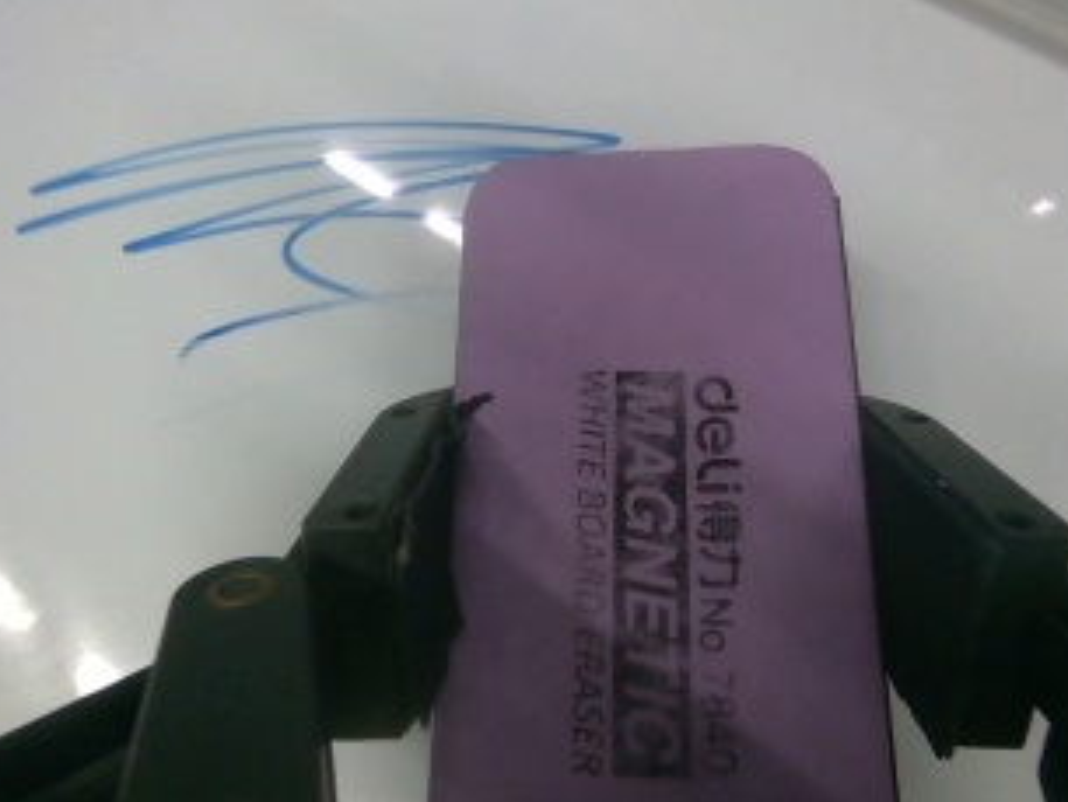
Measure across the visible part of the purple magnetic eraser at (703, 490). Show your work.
True size ~ 4.4 cm
Endpoints: (460, 490), (863, 490)
Size in pixels = 863 - 460 = 403 px
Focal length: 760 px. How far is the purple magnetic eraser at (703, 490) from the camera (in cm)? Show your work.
Depth = focal length * true size / size in pixels = 760 * 4.4 / 403 = 8.3 cm
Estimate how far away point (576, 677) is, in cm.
8.0
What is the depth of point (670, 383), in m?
0.09
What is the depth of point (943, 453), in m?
0.08
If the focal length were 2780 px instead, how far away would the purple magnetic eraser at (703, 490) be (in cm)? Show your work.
Depth = focal length * true size / size in pixels = 2780 * 4.4 / 403 = 30.4 cm
